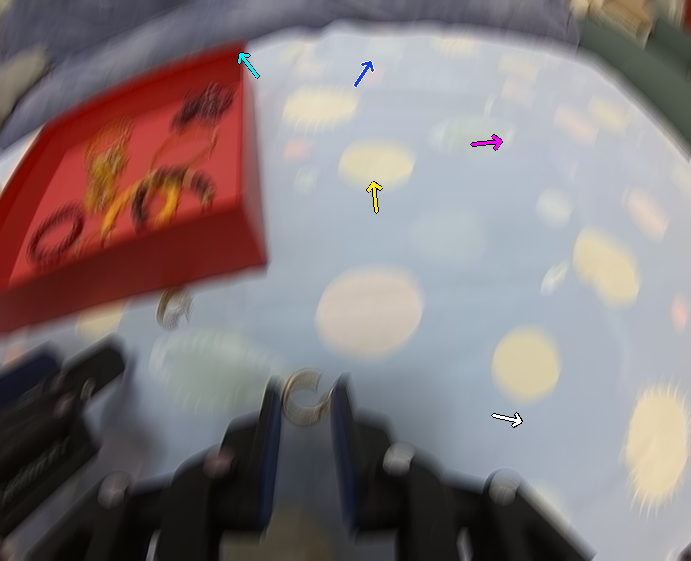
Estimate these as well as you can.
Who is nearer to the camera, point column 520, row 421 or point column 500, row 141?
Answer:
Point column 520, row 421.
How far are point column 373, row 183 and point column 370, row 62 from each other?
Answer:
Roughly 201 mm.
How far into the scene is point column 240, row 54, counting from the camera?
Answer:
Roughly 271 mm.
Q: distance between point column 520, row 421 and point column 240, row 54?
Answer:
Roughly 355 mm.
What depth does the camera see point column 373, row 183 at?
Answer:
Roughly 207 mm.
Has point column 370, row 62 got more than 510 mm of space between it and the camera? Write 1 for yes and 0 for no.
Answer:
0
